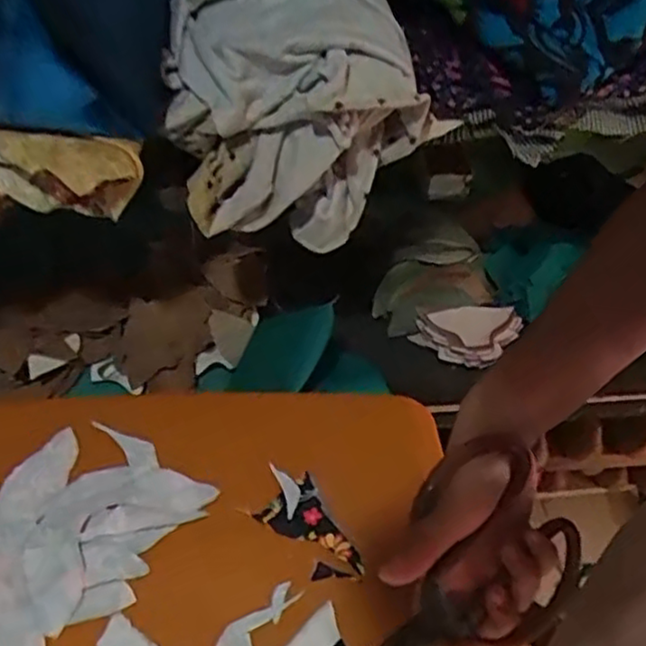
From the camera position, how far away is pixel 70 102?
1.708 ft

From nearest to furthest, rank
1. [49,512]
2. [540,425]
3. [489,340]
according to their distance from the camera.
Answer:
[540,425], [49,512], [489,340]

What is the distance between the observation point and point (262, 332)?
0.693 metres

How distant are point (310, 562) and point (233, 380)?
0.903ft

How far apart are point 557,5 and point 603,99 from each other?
0.080 metres

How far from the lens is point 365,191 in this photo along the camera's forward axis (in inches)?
21.38

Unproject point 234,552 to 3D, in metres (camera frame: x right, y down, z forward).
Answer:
(-0.058, 0.151, 0.457)

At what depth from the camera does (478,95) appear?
1.727ft

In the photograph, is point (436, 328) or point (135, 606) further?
point (436, 328)

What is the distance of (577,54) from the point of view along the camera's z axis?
0.500m

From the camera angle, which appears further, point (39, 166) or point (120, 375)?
point (120, 375)

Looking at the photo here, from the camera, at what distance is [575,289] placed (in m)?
0.407

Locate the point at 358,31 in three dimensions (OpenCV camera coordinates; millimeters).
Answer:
(25, -207, 497)

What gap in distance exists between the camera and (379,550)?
0.462m

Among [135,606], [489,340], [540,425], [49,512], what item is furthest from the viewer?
[489,340]

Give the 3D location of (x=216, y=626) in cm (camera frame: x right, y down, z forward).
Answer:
(-6.5, 18.5, 42.5)

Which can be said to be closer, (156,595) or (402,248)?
(156,595)

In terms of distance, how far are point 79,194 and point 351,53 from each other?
0.220 meters

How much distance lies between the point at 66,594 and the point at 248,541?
115 mm

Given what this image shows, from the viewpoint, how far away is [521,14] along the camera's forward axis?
1.689 feet

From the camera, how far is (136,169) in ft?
1.676

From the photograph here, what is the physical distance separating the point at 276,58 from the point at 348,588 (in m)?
0.358

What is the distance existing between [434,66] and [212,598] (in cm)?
41.6
